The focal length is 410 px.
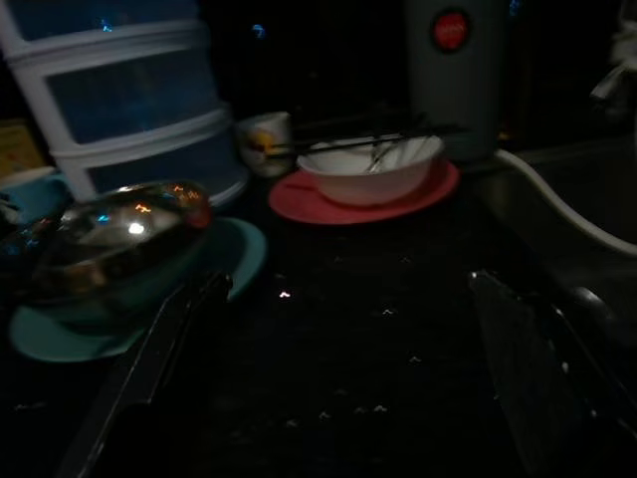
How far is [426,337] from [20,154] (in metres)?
0.643

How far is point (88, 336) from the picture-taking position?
0.307 metres

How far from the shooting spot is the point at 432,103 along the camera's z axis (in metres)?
0.518

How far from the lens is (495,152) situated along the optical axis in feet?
1.843

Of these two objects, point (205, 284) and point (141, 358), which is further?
point (205, 284)

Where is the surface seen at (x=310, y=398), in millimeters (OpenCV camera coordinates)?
(-9, 97, 234)

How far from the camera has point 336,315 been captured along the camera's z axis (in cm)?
29.9

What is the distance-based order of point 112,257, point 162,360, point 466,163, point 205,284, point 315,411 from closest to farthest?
1. point 162,360
2. point 205,284
3. point 315,411
4. point 112,257
5. point 466,163

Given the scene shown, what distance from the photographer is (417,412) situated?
21.4 centimetres

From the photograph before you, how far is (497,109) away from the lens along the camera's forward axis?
52.6cm

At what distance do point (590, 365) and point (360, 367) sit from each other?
0.633 feet

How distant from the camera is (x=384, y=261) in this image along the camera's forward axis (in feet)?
1.164

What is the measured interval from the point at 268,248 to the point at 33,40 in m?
0.322

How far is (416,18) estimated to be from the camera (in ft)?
1.589

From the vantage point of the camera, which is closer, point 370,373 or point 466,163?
point 370,373

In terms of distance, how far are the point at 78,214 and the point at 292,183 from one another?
247 millimetres

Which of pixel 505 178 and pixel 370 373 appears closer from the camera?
pixel 370 373

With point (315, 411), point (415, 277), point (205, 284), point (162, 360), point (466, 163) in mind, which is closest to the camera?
point (162, 360)

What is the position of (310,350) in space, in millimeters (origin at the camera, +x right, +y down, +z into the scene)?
(-10, 79, 270)

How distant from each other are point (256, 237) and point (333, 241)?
0.077 metres

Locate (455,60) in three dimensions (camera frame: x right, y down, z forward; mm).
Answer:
(156, -205, 483)

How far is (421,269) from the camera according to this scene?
1.100ft
